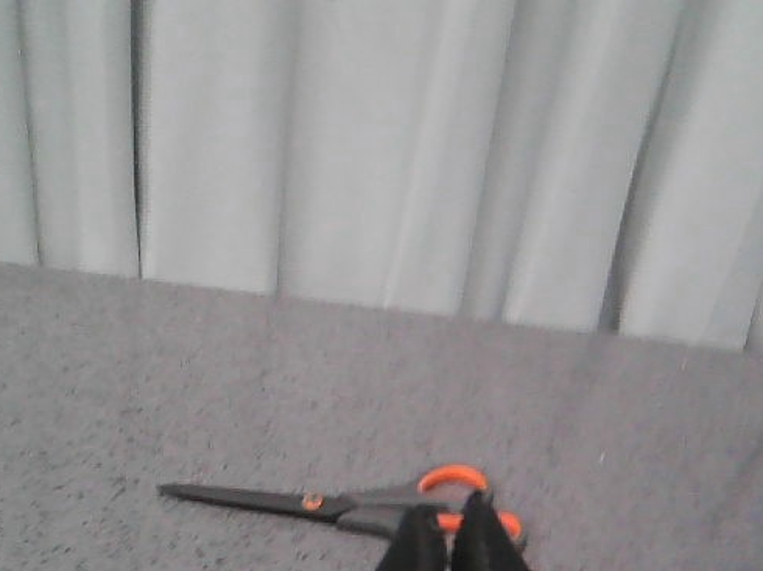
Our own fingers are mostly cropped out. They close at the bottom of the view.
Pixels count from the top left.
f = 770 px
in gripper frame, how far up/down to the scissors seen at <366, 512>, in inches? Go 6.4 in down.
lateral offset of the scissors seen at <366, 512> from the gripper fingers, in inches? 1.7 in left, approximately.
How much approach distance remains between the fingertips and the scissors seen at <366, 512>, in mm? About 265 mm.
